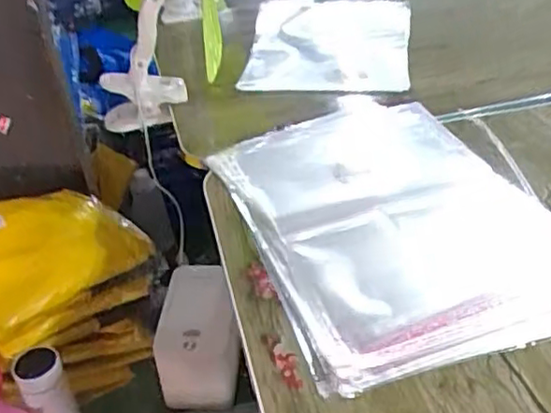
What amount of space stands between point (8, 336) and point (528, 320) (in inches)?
26.05

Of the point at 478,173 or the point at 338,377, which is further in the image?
the point at 478,173

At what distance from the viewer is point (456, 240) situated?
26.74 inches

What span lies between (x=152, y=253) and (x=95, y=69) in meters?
0.50

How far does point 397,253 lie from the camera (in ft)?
2.20

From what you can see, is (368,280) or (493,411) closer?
(493,411)

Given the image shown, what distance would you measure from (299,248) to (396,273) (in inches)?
4.16

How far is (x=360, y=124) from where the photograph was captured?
35.24 inches

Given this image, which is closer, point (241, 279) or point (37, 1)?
point (241, 279)

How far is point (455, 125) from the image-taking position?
2.950 ft

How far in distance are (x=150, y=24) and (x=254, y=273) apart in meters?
0.44

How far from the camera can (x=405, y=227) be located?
0.71 metres

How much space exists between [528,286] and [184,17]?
80.7 centimetres

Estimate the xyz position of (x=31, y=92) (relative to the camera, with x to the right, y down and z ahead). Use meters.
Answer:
(-0.380, -0.177, 1.011)

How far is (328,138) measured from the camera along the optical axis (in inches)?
33.62

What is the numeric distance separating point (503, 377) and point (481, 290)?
0.319 ft

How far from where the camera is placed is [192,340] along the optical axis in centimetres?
99.3

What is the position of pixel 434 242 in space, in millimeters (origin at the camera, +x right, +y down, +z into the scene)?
(166, 38, 684)

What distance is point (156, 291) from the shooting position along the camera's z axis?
1.12 metres

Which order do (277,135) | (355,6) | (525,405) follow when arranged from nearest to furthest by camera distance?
(525,405) → (277,135) → (355,6)

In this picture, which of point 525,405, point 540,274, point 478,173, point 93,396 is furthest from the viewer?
point 93,396

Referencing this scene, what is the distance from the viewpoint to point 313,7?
1.22 metres

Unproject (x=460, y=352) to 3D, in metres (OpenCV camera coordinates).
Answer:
(0.162, 0.128, 0.571)
